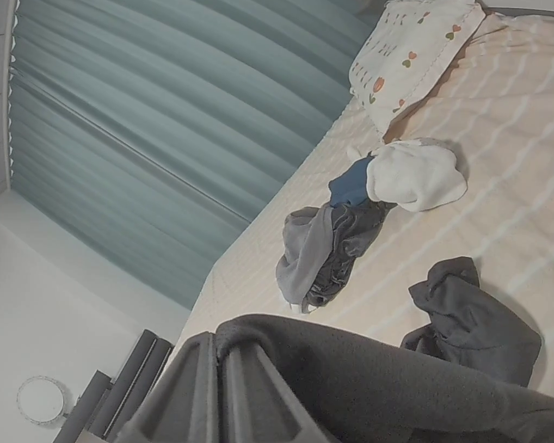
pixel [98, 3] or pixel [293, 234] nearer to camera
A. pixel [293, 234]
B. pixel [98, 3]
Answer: A. pixel [293, 234]
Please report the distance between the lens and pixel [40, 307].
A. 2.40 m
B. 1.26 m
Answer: A. 2.40 m
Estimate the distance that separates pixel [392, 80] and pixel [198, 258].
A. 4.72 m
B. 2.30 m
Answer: B. 2.30 m
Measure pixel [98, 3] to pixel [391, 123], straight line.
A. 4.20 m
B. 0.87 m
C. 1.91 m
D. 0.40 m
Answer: C. 1.91 m
